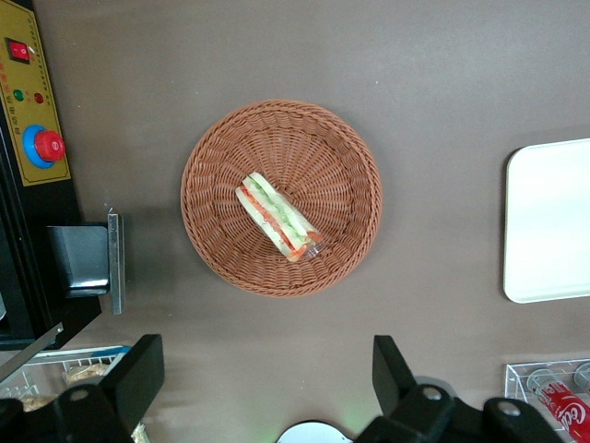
Prompt: how far away is the red button at [37, 138] from the camera in this shot
In inches, please. Digits only.
Response: 18.8

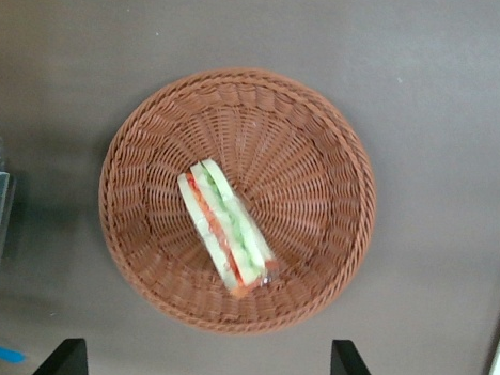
Prompt: how far away is the plastic-wrapped sandwich at [225, 228] from the camera in this shot
In inches, please. Digits only.
Response: 16.2

